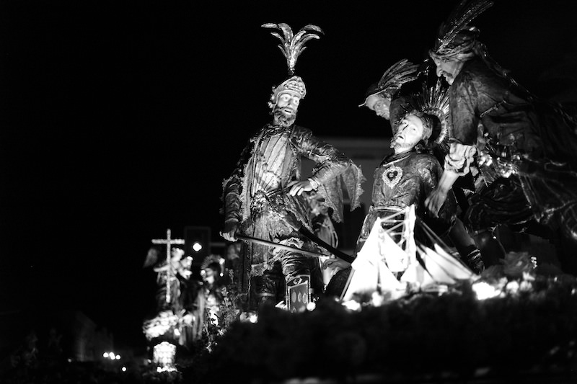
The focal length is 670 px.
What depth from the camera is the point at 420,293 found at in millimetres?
5340

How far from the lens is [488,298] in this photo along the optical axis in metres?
4.91

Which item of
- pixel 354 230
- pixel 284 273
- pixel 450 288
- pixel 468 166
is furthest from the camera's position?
pixel 354 230

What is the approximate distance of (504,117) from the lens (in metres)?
6.68

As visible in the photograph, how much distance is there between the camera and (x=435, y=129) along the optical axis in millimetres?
7891

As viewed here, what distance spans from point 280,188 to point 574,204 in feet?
12.1

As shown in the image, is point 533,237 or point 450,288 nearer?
point 450,288

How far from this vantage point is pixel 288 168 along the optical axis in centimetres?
865

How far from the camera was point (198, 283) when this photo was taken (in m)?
14.8

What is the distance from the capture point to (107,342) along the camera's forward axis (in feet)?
94.1

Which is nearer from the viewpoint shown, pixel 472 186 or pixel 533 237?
pixel 533 237

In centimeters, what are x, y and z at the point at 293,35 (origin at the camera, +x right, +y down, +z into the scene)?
(6, -216, 921)

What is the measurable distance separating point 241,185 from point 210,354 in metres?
2.70

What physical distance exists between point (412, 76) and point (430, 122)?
959 millimetres

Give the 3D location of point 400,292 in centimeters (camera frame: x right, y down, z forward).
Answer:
(95, 86, 568)

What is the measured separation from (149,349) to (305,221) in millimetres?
6598

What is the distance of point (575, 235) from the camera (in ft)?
19.4

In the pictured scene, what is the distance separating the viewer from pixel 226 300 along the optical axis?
8.52m

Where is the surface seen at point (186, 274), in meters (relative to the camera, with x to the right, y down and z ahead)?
(-2.37, 1.93, 15.52)

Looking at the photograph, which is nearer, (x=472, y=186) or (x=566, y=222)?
(x=566, y=222)

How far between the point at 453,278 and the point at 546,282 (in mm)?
782

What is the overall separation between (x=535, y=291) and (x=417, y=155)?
272 cm

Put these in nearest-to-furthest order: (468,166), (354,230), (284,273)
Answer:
(468,166)
(284,273)
(354,230)
